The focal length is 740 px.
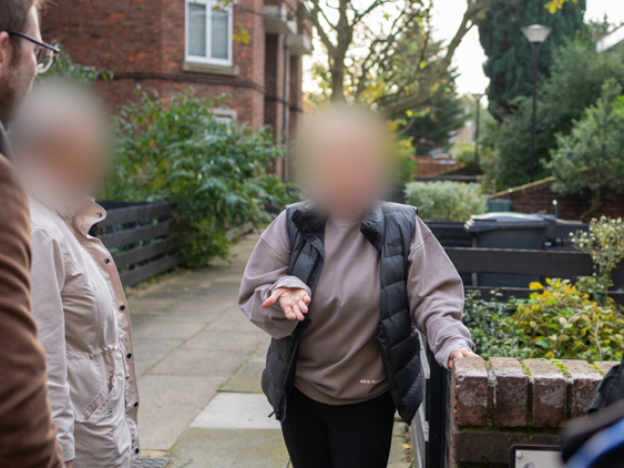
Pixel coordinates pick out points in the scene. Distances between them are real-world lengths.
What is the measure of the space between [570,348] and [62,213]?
2.50 metres

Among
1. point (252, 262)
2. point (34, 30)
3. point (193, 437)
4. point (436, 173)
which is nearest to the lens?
point (34, 30)

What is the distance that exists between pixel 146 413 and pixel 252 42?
1722 centimetres

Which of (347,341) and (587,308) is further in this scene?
(587,308)

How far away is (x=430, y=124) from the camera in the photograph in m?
45.8

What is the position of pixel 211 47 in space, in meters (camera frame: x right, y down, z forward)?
(-2.81, -5.23, 21.11)

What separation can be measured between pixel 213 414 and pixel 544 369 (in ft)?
11.2

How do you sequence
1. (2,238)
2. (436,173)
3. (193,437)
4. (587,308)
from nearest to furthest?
1. (2,238)
2. (587,308)
3. (193,437)
4. (436,173)

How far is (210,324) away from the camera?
8.28m

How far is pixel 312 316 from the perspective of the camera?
2.59 metres

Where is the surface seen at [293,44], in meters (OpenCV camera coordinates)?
(-0.66, -6.85, 27.12)

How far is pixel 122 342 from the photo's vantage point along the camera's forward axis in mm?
2443

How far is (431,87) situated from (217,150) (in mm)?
3578

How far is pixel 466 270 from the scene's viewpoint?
5.13 metres

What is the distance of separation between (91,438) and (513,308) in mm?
2971

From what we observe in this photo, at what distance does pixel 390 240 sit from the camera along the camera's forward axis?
263 centimetres

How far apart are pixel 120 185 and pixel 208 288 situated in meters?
2.45

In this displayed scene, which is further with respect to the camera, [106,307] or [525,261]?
[525,261]

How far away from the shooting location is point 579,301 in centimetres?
397

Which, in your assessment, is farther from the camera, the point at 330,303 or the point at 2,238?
the point at 330,303

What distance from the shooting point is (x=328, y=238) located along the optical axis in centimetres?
269

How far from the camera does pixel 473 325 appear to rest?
404 cm

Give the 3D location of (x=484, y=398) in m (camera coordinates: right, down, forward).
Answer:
(0.56, 0.54, 2.35)
